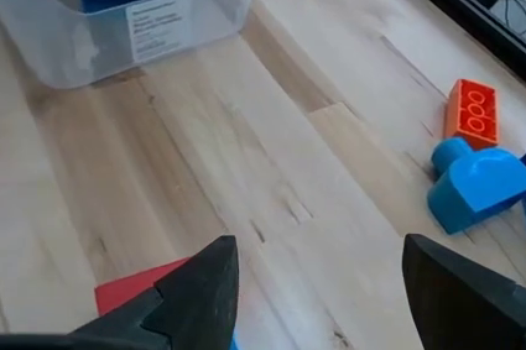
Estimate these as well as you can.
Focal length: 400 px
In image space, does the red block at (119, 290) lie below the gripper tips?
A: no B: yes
B
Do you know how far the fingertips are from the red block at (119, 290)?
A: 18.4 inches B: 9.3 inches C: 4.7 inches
C
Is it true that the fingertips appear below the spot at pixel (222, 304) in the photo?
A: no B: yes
A
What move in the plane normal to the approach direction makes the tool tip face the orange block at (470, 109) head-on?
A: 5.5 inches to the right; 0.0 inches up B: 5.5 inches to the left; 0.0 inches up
A
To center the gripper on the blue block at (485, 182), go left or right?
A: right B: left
A
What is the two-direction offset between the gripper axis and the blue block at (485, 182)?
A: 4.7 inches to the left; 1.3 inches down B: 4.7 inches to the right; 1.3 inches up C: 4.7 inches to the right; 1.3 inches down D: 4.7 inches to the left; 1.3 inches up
C
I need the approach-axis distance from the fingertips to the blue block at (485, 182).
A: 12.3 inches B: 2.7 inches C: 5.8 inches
C
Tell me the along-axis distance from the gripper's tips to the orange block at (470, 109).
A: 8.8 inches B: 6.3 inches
A
